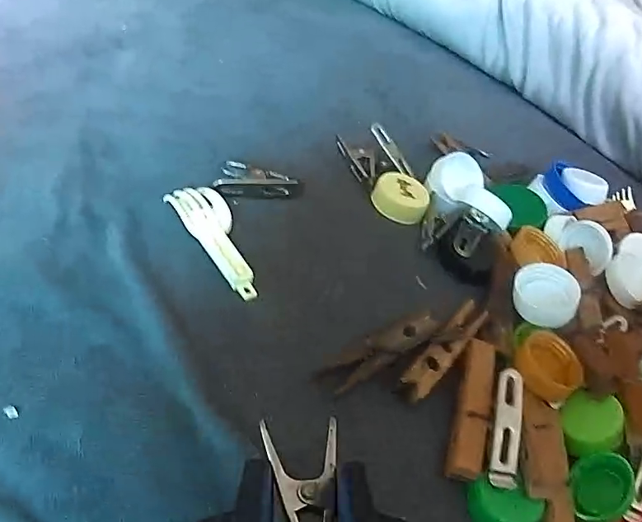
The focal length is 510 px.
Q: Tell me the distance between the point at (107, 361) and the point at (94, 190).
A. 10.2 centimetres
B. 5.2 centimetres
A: A
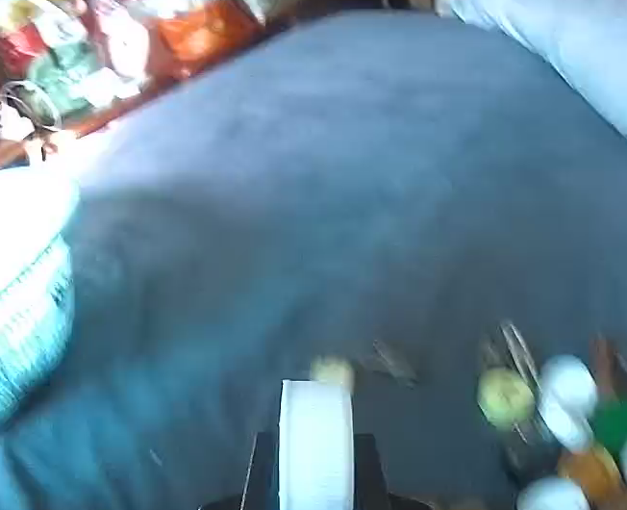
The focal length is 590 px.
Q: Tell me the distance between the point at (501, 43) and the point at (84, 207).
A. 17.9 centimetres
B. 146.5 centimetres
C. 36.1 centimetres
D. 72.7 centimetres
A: D
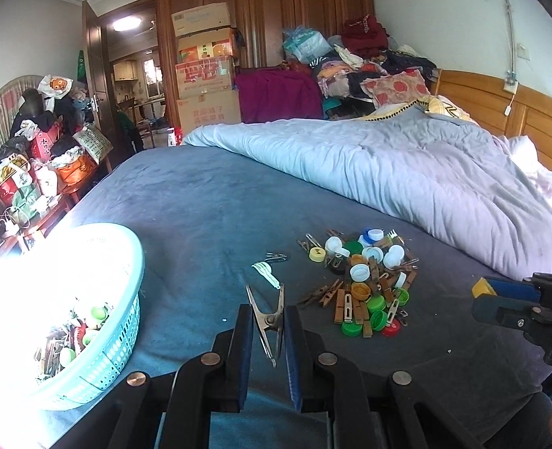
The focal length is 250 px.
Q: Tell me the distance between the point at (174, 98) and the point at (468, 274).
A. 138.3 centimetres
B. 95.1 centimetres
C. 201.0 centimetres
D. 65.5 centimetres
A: C
